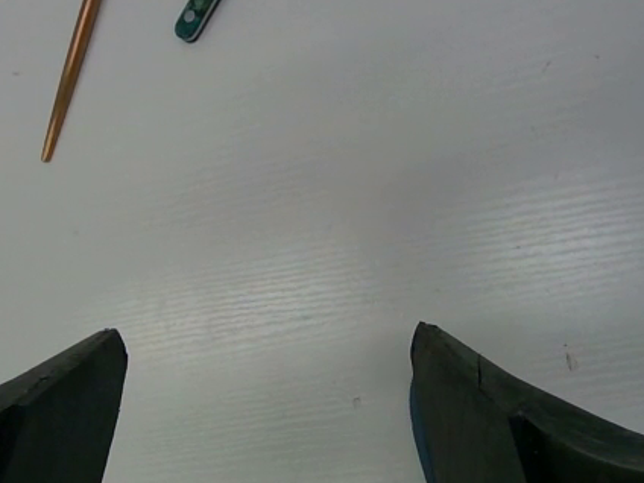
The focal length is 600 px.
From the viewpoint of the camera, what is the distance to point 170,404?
0.295 meters

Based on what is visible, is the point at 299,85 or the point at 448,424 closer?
the point at 448,424

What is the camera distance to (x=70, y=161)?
32.7cm

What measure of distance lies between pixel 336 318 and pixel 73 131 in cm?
18.2

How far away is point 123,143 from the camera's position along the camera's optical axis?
0.319 meters

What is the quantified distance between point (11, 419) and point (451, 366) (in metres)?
0.077

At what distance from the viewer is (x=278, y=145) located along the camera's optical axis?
0.970 feet

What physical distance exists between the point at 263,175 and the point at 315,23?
0.079m

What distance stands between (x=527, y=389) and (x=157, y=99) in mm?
267

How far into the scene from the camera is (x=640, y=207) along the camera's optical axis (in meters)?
0.250

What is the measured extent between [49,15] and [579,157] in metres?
0.296

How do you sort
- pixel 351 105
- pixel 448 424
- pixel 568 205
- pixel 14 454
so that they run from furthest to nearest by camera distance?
pixel 351 105 > pixel 568 205 > pixel 448 424 > pixel 14 454

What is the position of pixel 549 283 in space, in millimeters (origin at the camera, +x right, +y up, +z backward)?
(95, -18, -256)

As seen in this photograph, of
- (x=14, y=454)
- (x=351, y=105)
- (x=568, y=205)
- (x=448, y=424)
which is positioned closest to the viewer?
(x=14, y=454)

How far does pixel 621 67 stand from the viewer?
0.848ft

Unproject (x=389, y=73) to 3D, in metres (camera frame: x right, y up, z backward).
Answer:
(0.031, 0.078, -0.285)

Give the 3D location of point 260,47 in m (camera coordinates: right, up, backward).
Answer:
(-0.031, 0.098, -0.304)

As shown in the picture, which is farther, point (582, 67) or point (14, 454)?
point (582, 67)

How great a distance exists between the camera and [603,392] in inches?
9.65

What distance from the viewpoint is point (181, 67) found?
31.5 centimetres

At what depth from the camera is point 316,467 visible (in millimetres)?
272

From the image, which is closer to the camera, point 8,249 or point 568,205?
point 568,205

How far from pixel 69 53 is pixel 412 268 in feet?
0.734
